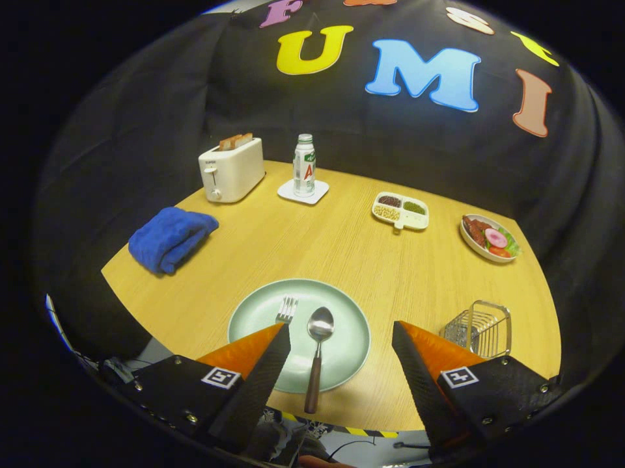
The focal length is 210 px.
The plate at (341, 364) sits 227 millimeters from the camera.
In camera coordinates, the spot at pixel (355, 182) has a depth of 707 millimeters.
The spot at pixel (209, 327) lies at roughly 281 millimeters from the camera.
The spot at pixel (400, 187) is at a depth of 688 millimeters.
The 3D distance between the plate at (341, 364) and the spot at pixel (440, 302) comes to 210 millimeters.
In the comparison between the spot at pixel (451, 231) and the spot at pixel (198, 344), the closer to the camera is the spot at pixel (198, 344).
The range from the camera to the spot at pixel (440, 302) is 303 millimeters.
